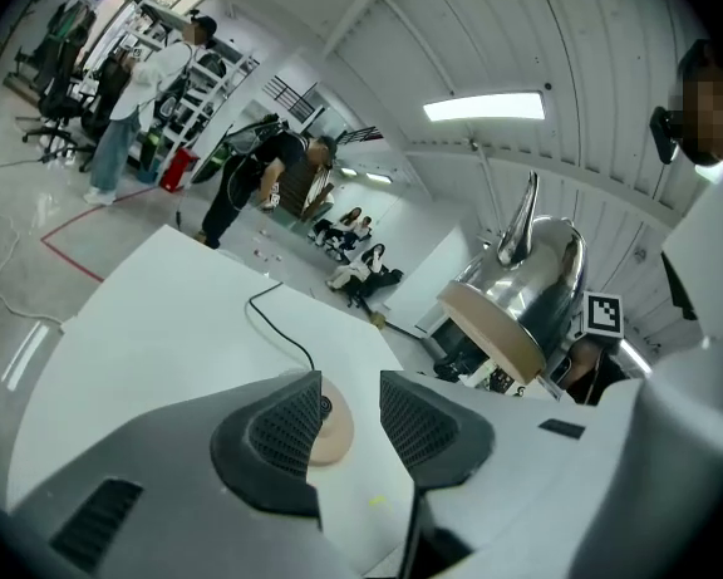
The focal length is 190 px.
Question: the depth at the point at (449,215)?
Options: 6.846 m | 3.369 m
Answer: 3.369 m

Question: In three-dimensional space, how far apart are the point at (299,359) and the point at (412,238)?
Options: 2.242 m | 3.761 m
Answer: 3.761 m

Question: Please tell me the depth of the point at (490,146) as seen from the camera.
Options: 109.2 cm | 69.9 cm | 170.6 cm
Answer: 170.6 cm

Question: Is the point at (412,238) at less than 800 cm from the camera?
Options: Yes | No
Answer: Yes

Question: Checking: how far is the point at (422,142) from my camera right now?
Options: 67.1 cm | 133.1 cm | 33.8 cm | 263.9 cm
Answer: 263.9 cm

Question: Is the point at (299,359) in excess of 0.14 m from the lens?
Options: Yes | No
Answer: Yes

